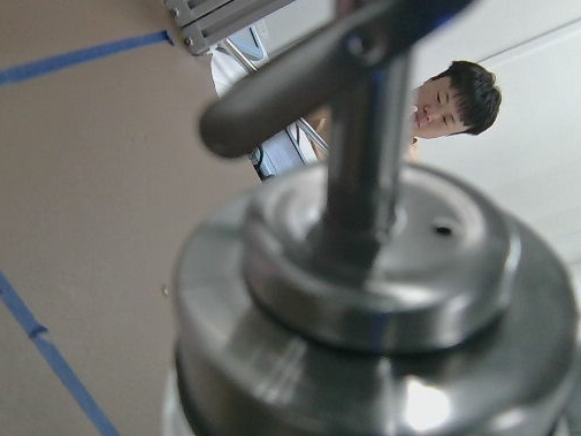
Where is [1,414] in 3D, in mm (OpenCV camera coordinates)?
(-137, 93, 251)

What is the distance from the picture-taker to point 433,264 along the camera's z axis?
0.112 meters

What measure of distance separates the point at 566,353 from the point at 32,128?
1.068ft

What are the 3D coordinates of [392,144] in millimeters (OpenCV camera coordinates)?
(21, -15, 109)

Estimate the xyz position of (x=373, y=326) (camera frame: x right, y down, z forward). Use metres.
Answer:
(0.016, 0.021, 0.103)

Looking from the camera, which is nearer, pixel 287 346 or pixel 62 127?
pixel 287 346

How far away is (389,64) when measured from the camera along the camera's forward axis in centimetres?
10.1

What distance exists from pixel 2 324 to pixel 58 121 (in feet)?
0.494

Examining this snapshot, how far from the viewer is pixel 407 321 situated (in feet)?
0.337

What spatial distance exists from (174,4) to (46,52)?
0.229 metres

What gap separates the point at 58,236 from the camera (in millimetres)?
322

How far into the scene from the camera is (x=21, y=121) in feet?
1.072

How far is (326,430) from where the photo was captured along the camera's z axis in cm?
9.6

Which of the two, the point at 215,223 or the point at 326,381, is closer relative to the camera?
the point at 326,381

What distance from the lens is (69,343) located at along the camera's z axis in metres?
0.303

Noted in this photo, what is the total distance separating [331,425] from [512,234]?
0.060 meters

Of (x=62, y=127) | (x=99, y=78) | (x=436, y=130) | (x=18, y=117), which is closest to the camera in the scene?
(x=18, y=117)

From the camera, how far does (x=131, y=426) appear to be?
32.4cm

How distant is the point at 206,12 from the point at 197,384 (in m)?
0.523

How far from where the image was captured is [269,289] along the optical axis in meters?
0.111

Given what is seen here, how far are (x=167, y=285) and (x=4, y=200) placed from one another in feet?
0.473

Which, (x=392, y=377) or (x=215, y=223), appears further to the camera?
(x=215, y=223)

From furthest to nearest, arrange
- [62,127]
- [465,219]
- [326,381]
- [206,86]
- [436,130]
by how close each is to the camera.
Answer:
[436,130]
[206,86]
[62,127]
[465,219]
[326,381]
